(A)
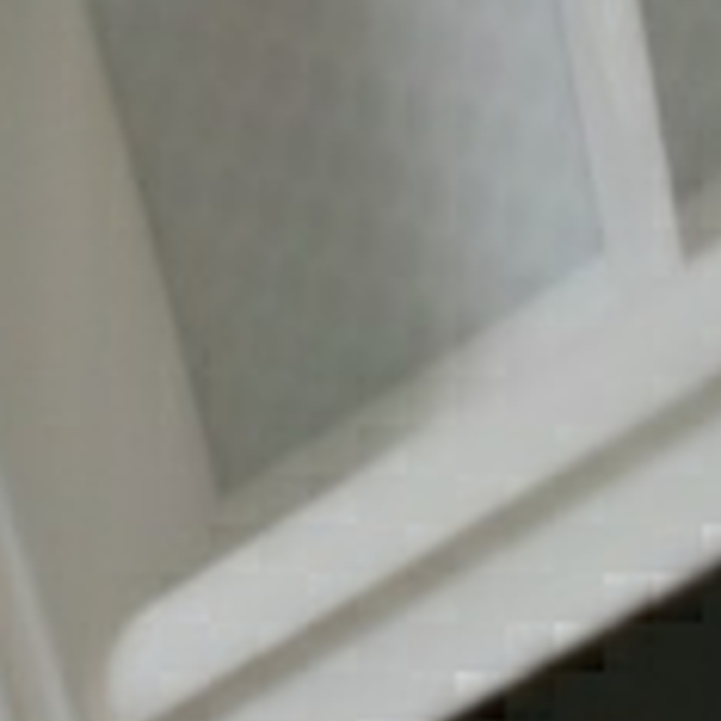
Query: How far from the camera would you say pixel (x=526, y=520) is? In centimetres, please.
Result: 9.5
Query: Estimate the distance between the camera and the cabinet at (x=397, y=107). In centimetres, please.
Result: 13.9
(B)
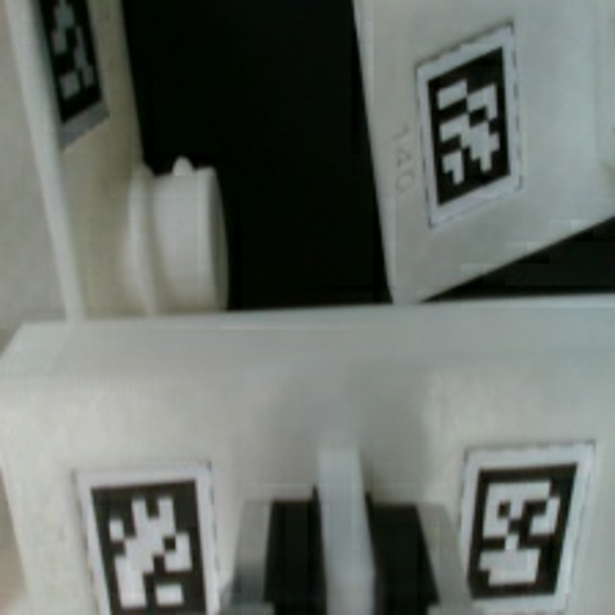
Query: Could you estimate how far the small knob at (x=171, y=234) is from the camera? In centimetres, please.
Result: 9.7
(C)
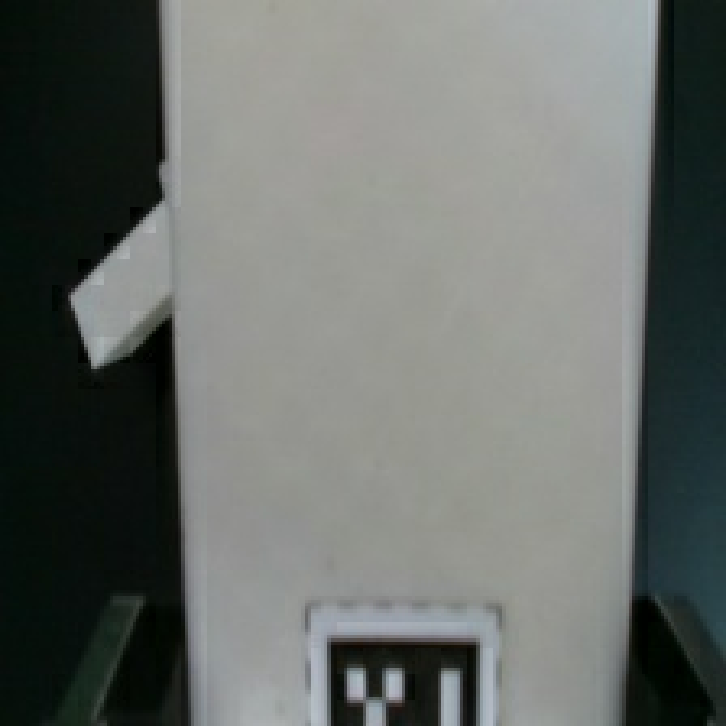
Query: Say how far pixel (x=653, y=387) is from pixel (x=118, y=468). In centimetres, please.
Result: 25.1
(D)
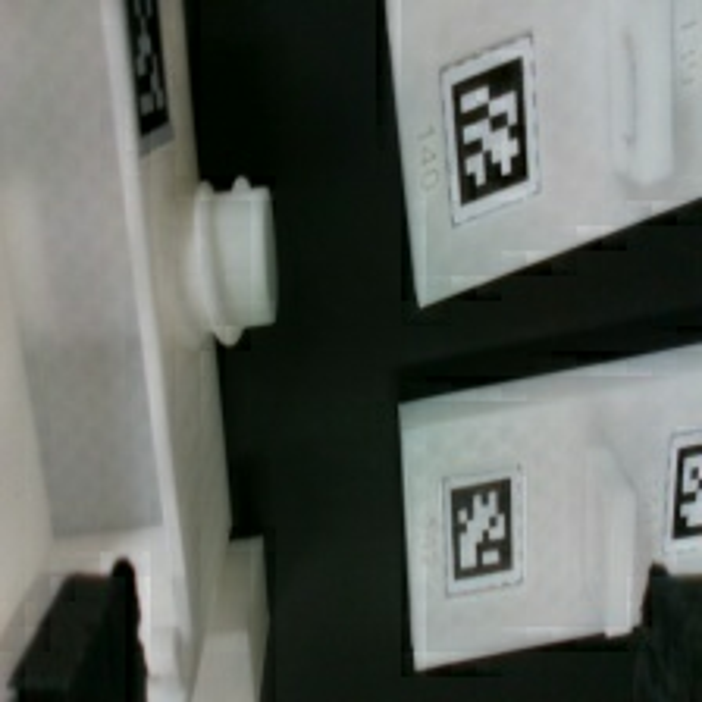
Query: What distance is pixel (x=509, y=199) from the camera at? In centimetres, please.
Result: 14.4
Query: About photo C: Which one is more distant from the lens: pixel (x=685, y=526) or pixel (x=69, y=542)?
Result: pixel (x=69, y=542)
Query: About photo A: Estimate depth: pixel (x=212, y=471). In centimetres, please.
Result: 14.8
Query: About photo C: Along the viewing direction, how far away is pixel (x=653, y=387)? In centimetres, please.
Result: 22.4
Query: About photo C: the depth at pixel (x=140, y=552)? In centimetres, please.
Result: 25.8
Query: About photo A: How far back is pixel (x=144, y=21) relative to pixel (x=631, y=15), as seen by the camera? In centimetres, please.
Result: 4.3
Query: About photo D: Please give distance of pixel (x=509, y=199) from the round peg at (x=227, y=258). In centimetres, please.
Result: 8.1
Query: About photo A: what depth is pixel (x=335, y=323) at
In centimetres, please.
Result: 14.5
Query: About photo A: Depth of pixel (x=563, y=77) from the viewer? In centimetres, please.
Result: 13.7
